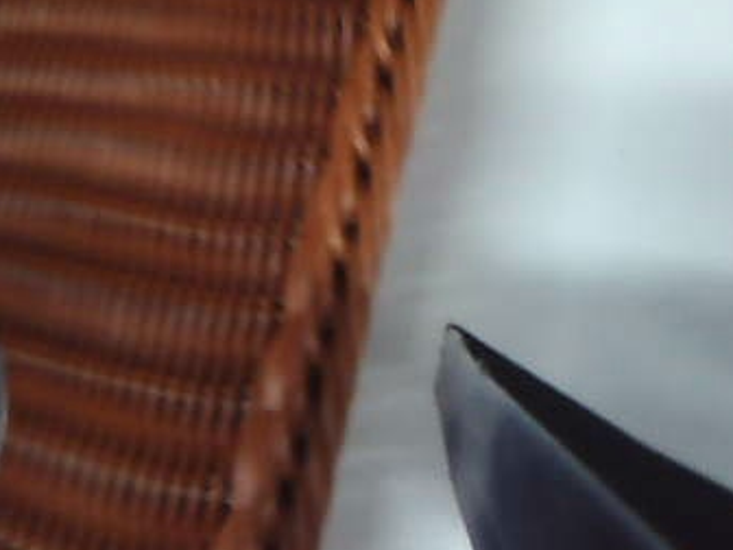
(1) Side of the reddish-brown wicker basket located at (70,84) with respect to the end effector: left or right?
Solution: That's left.
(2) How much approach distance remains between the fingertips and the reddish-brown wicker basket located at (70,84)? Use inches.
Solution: 7.2 in or so.
